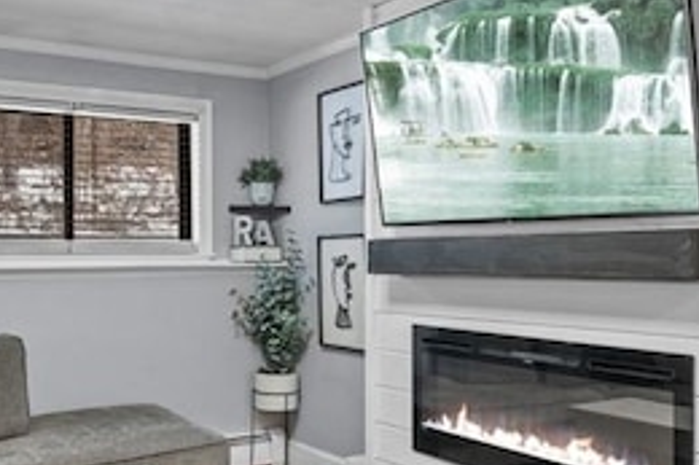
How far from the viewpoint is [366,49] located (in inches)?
151

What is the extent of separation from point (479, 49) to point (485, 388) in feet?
4.51

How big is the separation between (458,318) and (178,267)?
1947mm

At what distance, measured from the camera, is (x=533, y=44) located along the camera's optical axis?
10.0 ft

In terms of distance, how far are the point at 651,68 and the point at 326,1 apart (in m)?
1.74

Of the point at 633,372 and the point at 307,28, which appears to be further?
the point at 307,28

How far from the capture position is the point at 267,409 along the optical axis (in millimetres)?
4910

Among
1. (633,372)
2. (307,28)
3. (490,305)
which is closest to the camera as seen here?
(633,372)

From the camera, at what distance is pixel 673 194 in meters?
2.70

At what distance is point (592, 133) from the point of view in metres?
2.90

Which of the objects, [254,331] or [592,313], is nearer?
[592,313]

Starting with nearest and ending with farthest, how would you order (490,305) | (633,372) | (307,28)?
(633,372)
(490,305)
(307,28)

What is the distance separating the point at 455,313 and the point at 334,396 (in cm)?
135

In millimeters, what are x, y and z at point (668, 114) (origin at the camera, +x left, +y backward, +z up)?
(-969, -2664, 355)

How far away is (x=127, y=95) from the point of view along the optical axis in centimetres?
476

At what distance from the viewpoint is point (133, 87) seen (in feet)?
15.8

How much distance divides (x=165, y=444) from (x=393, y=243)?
139 cm

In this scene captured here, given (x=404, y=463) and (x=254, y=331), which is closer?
(x=404, y=463)

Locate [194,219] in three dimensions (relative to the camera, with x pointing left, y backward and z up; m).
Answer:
(0.96, -5.06, 0.07)

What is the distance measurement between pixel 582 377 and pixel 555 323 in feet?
0.73

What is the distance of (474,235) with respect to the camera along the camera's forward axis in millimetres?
3456

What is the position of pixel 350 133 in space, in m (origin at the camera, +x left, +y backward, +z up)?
(0.01, -4.58, 0.53)

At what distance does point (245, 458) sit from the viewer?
5017 millimetres
